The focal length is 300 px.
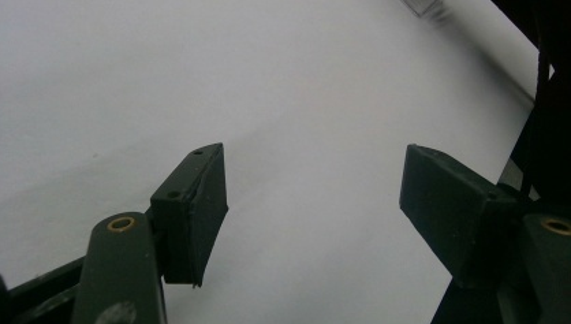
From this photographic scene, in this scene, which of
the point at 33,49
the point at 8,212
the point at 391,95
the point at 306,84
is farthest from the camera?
the point at 391,95

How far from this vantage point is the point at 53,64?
149 millimetres

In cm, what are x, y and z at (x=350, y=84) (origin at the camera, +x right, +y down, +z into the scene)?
(5.2, -6.3, 24.0)

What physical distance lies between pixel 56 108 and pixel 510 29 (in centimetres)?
56.1

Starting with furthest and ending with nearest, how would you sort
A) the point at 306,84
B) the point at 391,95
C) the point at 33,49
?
the point at 391,95 → the point at 306,84 → the point at 33,49

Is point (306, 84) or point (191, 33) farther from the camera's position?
point (306, 84)

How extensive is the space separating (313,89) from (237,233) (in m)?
0.12

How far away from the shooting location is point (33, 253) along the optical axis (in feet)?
0.38

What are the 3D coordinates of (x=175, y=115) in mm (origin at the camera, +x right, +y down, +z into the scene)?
(-62, -26, 166)

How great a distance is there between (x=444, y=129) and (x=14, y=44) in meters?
0.31

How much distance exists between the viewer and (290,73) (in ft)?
0.71

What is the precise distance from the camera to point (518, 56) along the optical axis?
1.351 feet

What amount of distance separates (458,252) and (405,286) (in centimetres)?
12.0

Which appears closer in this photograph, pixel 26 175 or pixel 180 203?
pixel 180 203

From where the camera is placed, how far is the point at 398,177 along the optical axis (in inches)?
8.67

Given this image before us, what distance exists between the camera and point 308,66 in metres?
0.23

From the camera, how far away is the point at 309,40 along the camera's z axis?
241 millimetres

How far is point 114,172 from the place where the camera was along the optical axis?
140 millimetres

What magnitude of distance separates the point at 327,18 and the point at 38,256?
0.852ft

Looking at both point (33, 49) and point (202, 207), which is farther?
point (33, 49)

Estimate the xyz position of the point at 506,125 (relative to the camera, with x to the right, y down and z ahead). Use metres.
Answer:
(0.242, -0.041, 0.324)

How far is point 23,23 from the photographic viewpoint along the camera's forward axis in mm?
151

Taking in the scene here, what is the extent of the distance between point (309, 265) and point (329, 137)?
88mm
